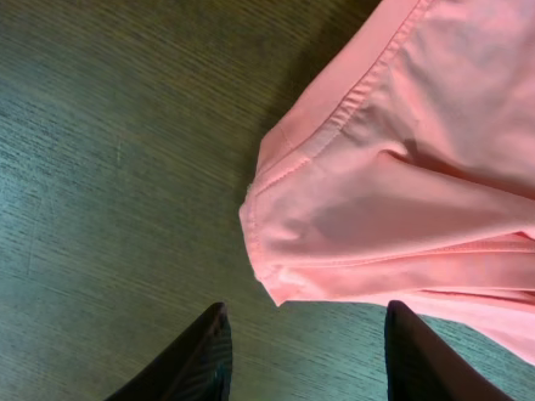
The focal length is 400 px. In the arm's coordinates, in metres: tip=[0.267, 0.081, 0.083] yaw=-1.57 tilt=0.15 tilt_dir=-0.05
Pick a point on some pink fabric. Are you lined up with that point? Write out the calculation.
Pink fabric: at (473, 188)
Going straight down, the gripper lands at: (308, 194)
Error right in the picture ≈ 0.078 m
Error up in the picture ≈ 0.002 m
Picture right, in the arm's axes = (cos(yaw), sin(yaw)) = (cos(-1.57), sin(-1.57)) = (0.001, -1.000)
Picture up, in the arm's axes = (-sin(yaw), cos(yaw)) = (1.000, 0.001)
Move = error right * picture right + error up * picture up = 0.078 * (0.001, -1.000) + 0.002 * (1.000, 0.001) = (0.002, -0.078) m
New position = tip + move = (0.267, 0.081) + (0.002, -0.078) = (0.269, 0.003) m
Length of the move = sqrt(0.002^2 + (-0.078)^2) = 0.078 m
Lined up (within 0.02 m)? 0.078 >= 0.02, so no
